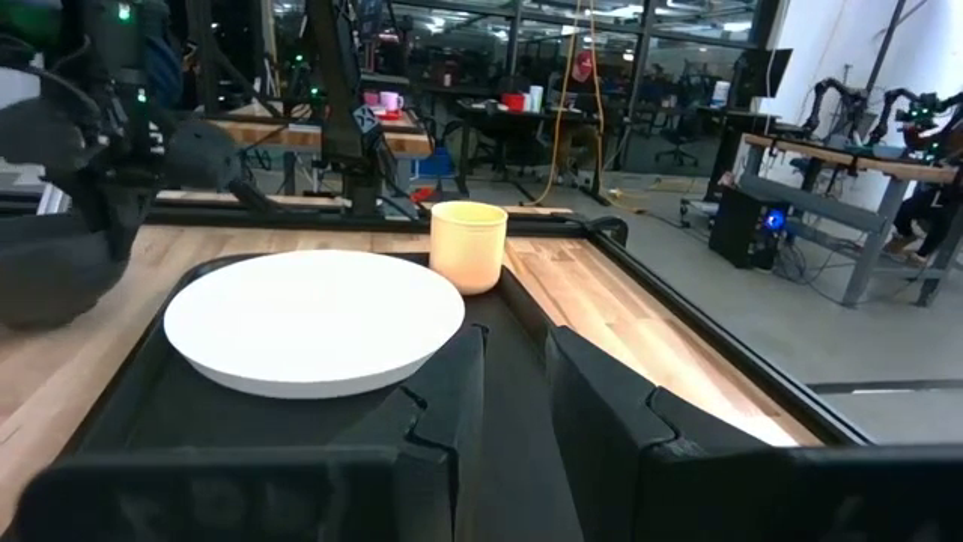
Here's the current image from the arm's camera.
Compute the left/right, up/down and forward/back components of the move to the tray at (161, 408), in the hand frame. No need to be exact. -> Left by 23 cm, down by 15 cm and forward by 19 cm
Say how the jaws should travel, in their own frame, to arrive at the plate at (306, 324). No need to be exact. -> Left by 17 cm, down by 15 cm and forward by 31 cm
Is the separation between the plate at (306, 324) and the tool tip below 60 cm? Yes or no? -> Yes
